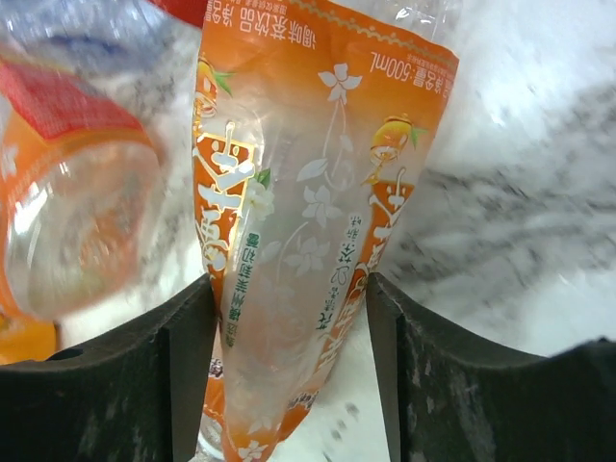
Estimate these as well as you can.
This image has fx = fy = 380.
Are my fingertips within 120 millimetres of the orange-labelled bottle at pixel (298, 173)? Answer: Yes
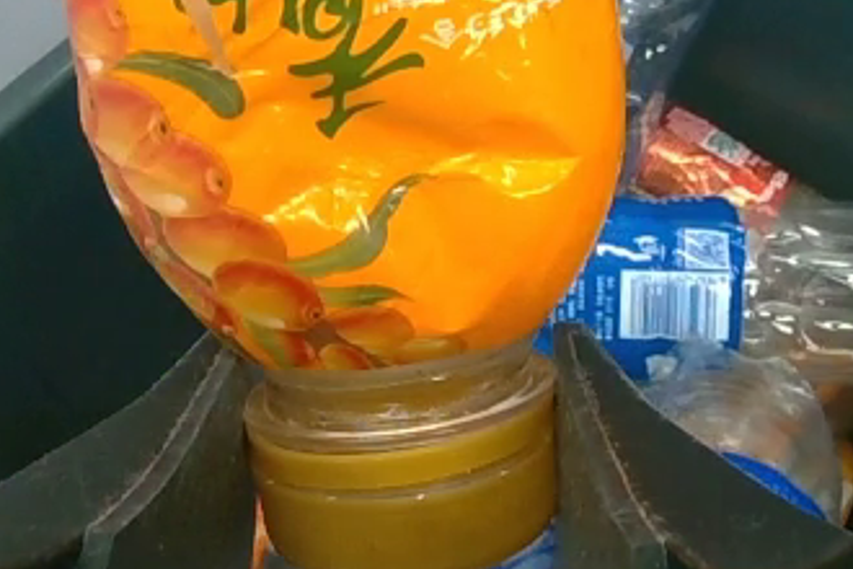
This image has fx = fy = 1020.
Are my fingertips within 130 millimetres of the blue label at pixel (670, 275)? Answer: No
